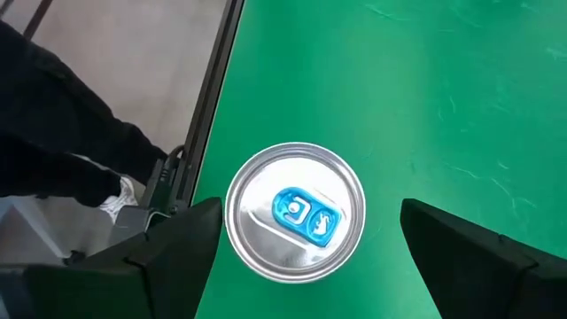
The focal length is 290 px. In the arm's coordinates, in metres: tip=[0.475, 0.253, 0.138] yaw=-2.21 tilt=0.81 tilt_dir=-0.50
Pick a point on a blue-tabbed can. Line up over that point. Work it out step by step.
Blue-tabbed can: at (296, 213)
Spot straight below the gripper: (314, 209)
Offset right in the picture ~ -0.006 m
Offset up in the picture ~ -0.003 m
Picture right, in the arm's axes = (cos(yaw), sin(yaw)) = (cos(-2.21), sin(-2.21)) = (-0.597, -0.803)
Picture up, in the arm's axes = (-sin(yaw), cos(yaw)) = (0.803, -0.597)
Move = offset right * picture right + offset up * picture up = -0.006 * (-0.597, -0.803) + (-0.003) * (0.803, -0.597) = (0.001, 0.007) m
New position = tip + move = (0.475, 0.253) + (0.001, 0.007) = (0.476, 0.260) m
Distance to move = sqrt(0.001**2 + 0.007**2) = 0.007 m
Lined up before the move (within 0.02 m)? 0.007 < 0.02, so yes
